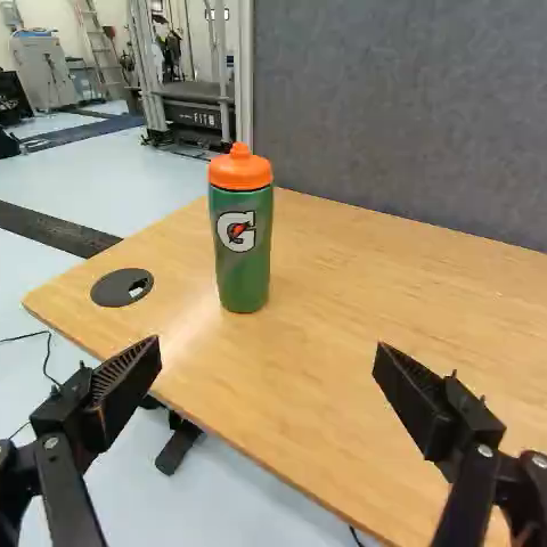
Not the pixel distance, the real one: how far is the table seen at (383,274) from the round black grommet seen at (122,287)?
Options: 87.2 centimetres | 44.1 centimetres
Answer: 44.1 centimetres
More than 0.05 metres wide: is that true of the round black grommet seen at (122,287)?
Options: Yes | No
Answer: Yes
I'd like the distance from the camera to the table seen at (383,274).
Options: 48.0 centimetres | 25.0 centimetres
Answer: 48.0 centimetres
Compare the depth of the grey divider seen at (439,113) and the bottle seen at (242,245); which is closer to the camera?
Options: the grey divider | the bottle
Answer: the bottle
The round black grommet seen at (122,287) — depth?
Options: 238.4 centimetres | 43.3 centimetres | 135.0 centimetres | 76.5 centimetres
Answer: 43.3 centimetres
